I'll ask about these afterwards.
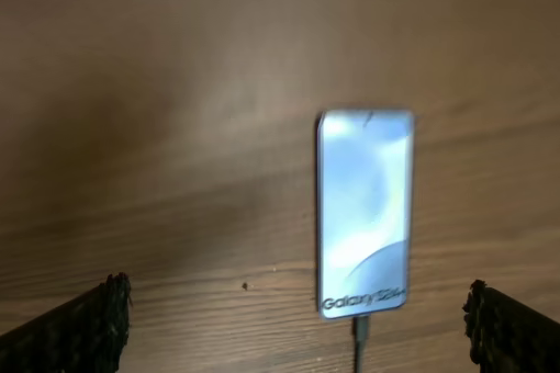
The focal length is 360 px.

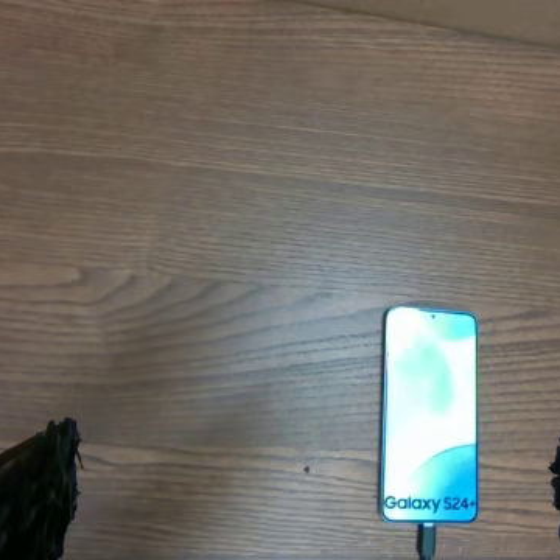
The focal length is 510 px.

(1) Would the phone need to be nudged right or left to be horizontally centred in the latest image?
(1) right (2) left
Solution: 2
